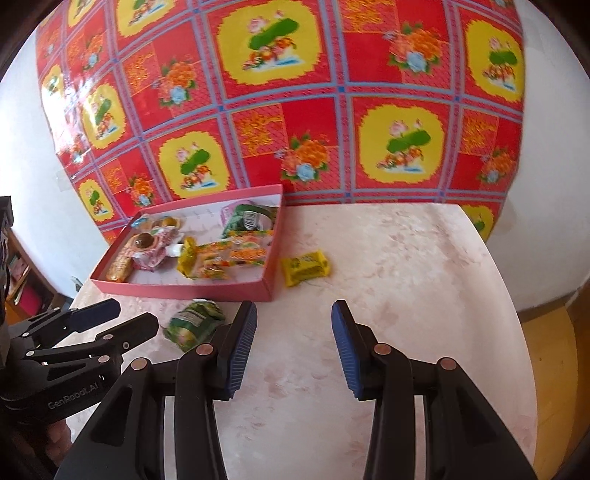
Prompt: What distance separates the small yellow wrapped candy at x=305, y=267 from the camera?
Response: Approx. 212 mm

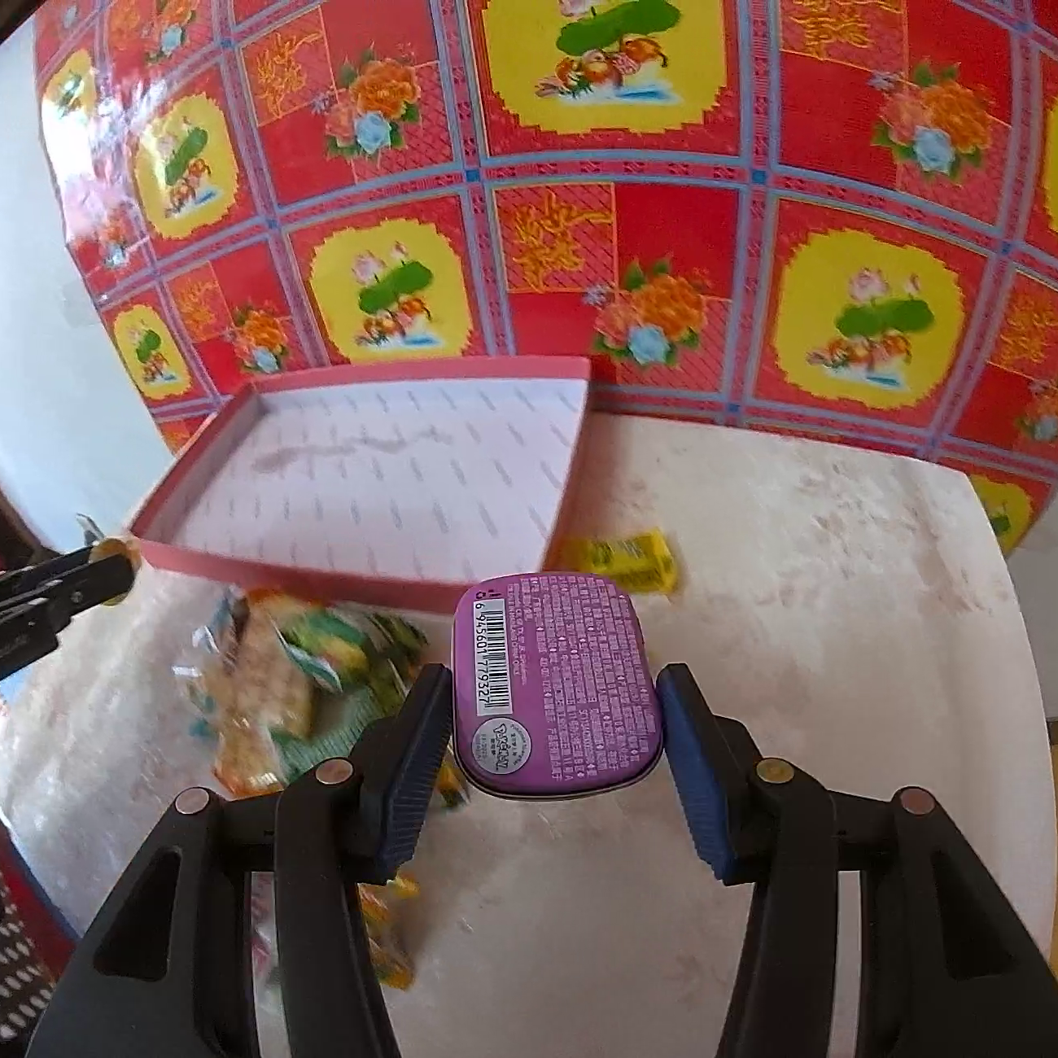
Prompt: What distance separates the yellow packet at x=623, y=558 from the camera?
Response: Approx. 212 mm

